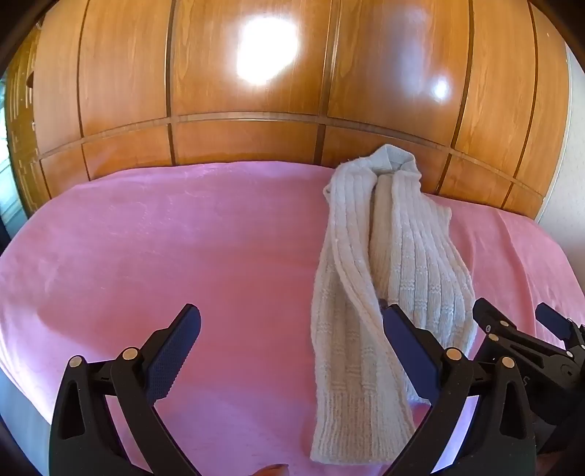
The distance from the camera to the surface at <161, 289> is 204 mm.
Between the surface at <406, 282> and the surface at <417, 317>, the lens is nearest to the surface at <417, 317>.
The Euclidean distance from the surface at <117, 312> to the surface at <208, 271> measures 115 mm.
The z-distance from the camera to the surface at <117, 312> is 174 mm.
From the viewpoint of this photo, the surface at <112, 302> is 179 mm away.
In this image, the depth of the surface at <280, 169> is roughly 453 mm.
